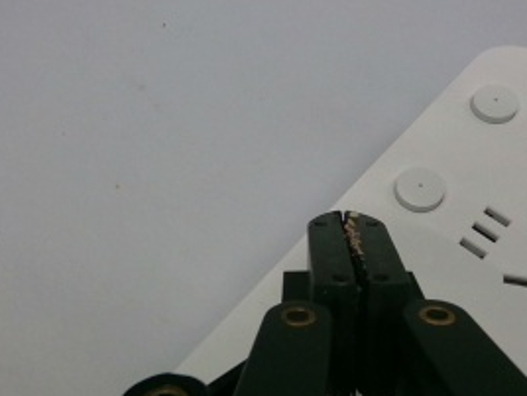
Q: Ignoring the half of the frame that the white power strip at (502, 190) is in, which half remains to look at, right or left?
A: left
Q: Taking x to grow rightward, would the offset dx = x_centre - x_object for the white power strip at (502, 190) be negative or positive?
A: negative
